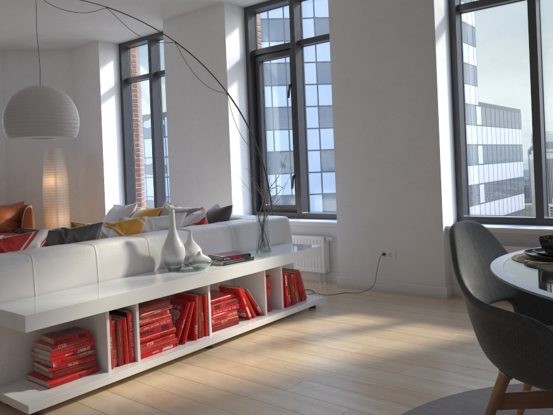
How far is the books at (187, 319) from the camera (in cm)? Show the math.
Endpoints: (176, 298), (184, 343)
Actual size ≈ 29.2 cm
Size in the image = √((184 − 176)² + (343 − 298)²) = 46 px
Focal length ≈ 560 px
Depth = focal length × actual size / size in the image = 560 × 29.2 / 46 = 355.5 cm
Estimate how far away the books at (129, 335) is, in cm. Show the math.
Endpoints: (114, 309), (134, 361)
Actual size ≈ 31.9 cm
Size in the image = √((134 − 114)² + (361 − 309)²) = 56 px
Depth = focal length × actual size / size in the image = 560 × 31.9 / 56 = 319.0 cm
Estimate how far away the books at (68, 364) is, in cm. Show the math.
Endpoints: (33, 361), (95, 359)
Actual size ≈ 33.2 cm
Size in the image = √((95 − 33)² + (361 − 359)²) = 62 px
Depth = focal length × actual size / size in the image = 560 × 33.2 / 62 = 299.9 cm
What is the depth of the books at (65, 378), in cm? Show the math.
Endpoints: (27, 377), (99, 370)
Actual size ≈ 38.7 cm
Size in the image = √((99 − 27)² + (377 − 370)²) = 72 px
Depth = focal length × actual size / size in the image = 560 × 38.7 / 72 = 301.0 cm
